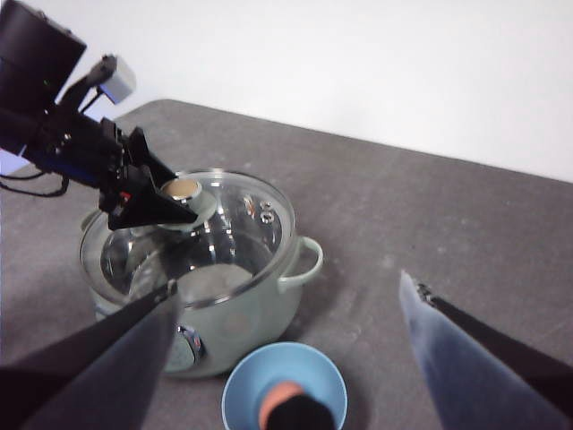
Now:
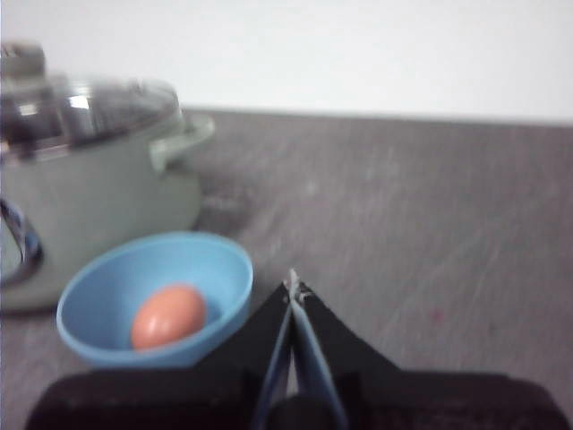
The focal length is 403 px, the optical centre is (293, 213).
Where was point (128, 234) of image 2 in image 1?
[257, 335]
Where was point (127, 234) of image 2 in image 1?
[257, 335]
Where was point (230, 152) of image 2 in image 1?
[317, 203]
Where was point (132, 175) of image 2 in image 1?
[265, 300]
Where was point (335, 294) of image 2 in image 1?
[401, 394]
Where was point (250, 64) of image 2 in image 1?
[339, 100]
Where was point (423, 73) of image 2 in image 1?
[506, 135]
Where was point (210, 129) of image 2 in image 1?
[320, 258]
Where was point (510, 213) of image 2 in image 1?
[557, 327]
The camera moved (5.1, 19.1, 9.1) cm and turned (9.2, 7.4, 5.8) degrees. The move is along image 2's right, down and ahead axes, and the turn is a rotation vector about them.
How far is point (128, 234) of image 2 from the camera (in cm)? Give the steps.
In image 1: (257, 335)
Lens distortion: small
With the camera's turn undone = (257, 335) rotated by (-9.2, -7.4, -5.8) degrees = (217, 419)
Parallax in y = 419 - 234 = 185 px
Pixels from centre = 419 - 213 = 206 px
Depth = (focal length * move down - pixels from centre * move ahead) / parallax = (403 * 19.1 - 206 * 9.1) / 185 = (7697.3 - 1874.6) / 185 = 5822.7 / 185 = 31.5 cm
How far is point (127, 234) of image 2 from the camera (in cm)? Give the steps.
In image 1: (257, 335)
Lens distortion: small
With the camera's turn undone = (257, 335) rotated by (-9.2, -7.4, -5.8) degrees = (217, 419)
Parallax in y = 419 - 234 = 185 px
Pixels from centre = 419 - 213 = 206 px
Depth = (focal length * move down - pixels from centre * move ahead) / parallax = (403 * 19.1 - 206 * 9.1) / 185 = (7697.3 - 1874.6) / 185 = 5822.7 / 185 = 31.5 cm
